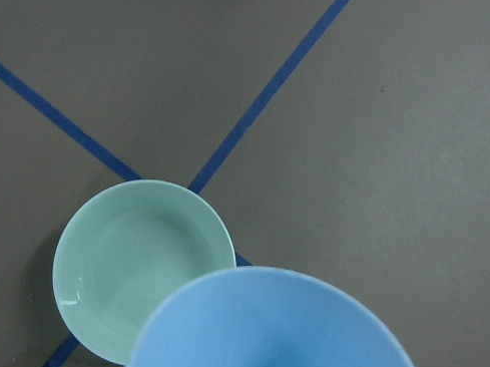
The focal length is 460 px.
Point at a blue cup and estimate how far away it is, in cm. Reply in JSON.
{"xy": [253, 352], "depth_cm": 15.9}
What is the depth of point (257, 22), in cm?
39.3
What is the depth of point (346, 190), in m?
0.369
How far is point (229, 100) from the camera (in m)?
0.378
